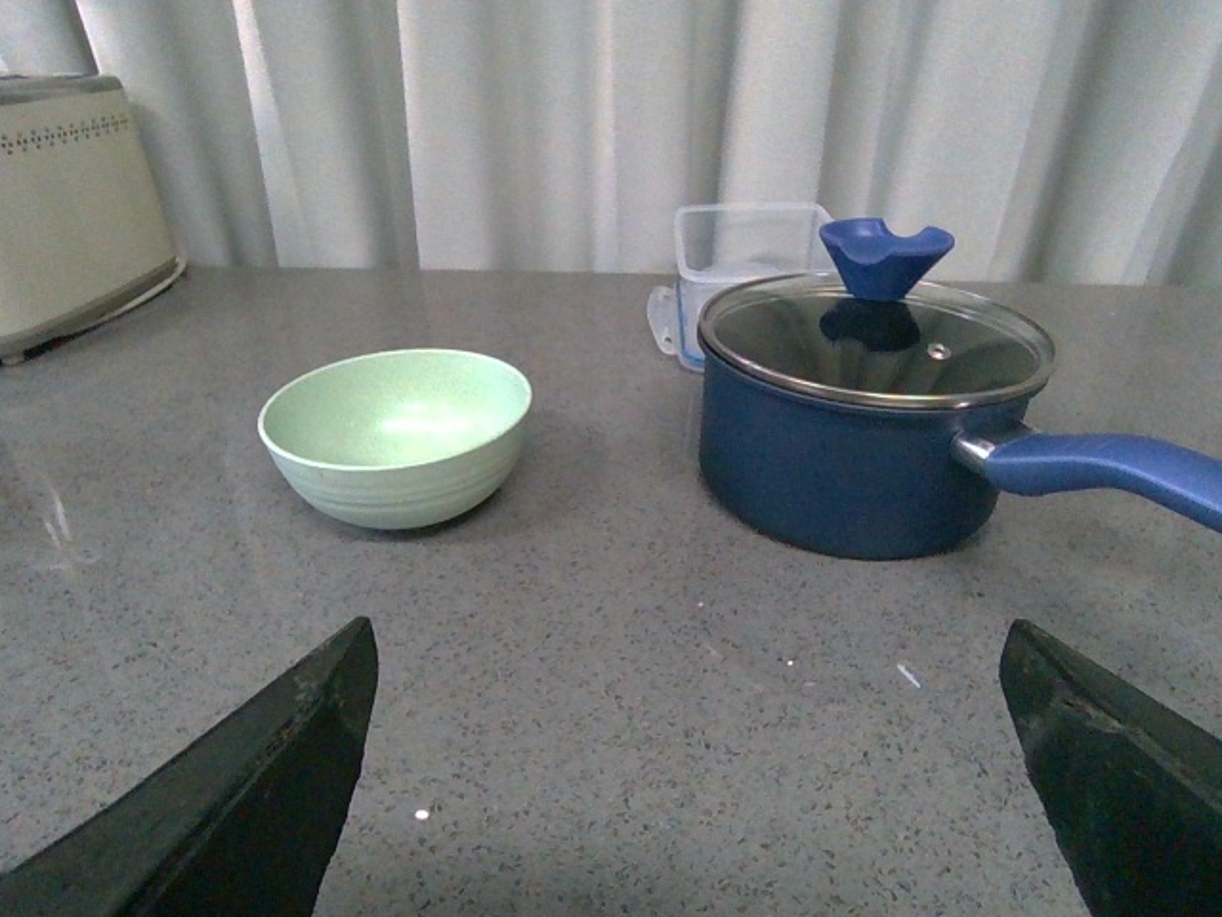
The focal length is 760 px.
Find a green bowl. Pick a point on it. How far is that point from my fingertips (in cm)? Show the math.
Where the fingertips would meet: pixel (671, 638), depth ≈ 10.0 cm
Green bowl: pixel (396, 432), depth ≈ 44.0 cm
Ahead = object depth - fingertip depth = 44.0 - 10.0 = 34.0 cm
Right of the fingertips ≈ -13.3 cm
Down from the fingertips ≈ -4.3 cm
Straight-line distance = sqrt(ahead^2 + right^2 + down^2) = sqrt(34.0^2 + (-13.3)^2 + (-4.3)^2) = 36.8 cm
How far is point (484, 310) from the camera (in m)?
0.677
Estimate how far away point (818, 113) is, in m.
0.678
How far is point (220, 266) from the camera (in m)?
0.804
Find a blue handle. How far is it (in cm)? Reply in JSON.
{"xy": [1108, 469], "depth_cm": 27.0}
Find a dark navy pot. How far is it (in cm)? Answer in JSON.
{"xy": [869, 426], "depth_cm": 32.2}
